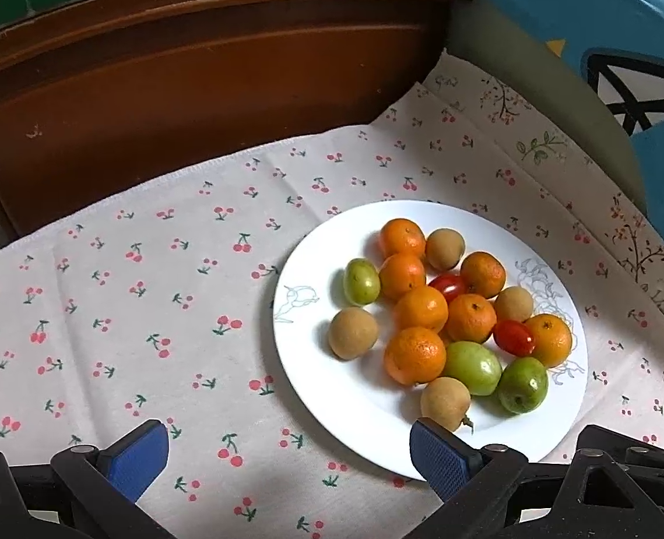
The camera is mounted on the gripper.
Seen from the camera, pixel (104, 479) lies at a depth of 0.075 metres.
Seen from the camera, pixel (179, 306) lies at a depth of 0.264 metres.
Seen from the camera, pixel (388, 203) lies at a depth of 0.322 metres.
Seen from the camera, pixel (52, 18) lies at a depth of 0.221 metres.
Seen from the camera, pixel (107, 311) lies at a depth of 0.256 metres.
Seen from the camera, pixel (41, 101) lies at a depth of 0.273 metres.
